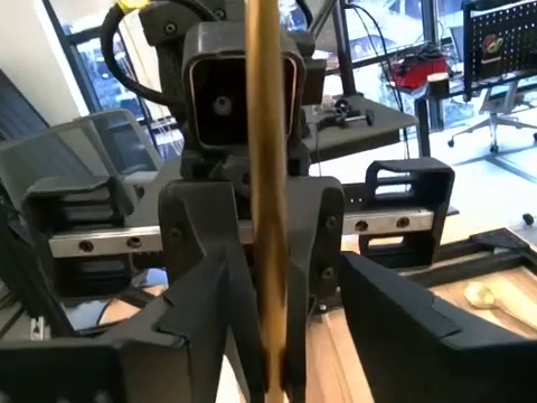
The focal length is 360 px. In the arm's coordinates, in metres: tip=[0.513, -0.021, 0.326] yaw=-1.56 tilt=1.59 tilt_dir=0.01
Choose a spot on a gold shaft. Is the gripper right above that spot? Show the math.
Gold shaft: at (266, 168)
Spot straight below the gripper: (295, 262)
Offset right in the picture ≈ -0.001 m
Offset up in the picture ≈ -0.004 m
Picture right, in the arm's axes = (cos(yaw), sin(yaw)) = (cos(-1.56), sin(-1.56)) = (0.011, -1.000)
Picture up, in the arm's axes = (-sin(yaw), cos(yaw)) = (1.000, 0.011)
Move = offset right · picture right + offset up · picture up = -0.001 · (0.011, -1.000) + (-0.004) · (1.000, 0.011) = (-0.004, 0.001) m
New position = tip + move = (0.513, -0.021) + (-0.004, 0.001) = (0.509, -0.020) m
Distance to move = √((-0.004)² + 0.001²) = 0.004 m
Lined up (within 0.02 m)? 0.004 < 0.02, so yes
